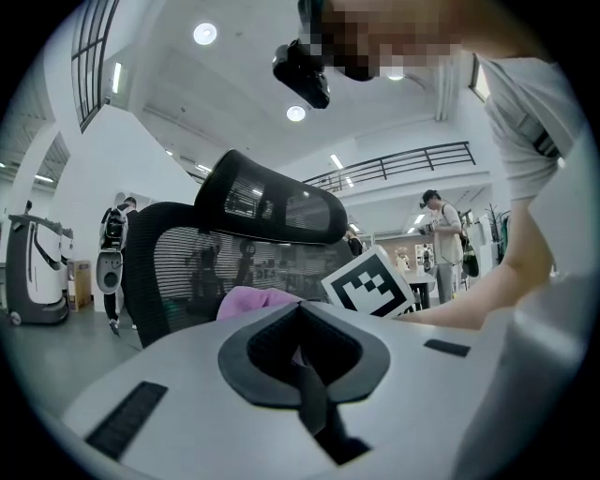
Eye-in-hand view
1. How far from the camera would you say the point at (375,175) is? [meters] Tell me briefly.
It's roughly 3.53 m from the lens.
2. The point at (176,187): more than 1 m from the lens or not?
yes
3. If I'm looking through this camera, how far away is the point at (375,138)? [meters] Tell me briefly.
3.43 m, roughly.
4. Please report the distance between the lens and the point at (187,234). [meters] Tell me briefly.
The depth is 0.17 m.
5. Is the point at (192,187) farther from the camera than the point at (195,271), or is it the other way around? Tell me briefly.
My answer is the point at (192,187).
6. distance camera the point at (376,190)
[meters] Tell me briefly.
3.23 m or so.
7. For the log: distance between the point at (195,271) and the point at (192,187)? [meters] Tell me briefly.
I'd say 3.24 m.
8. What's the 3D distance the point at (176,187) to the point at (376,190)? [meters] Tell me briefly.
I get 4.44 m.
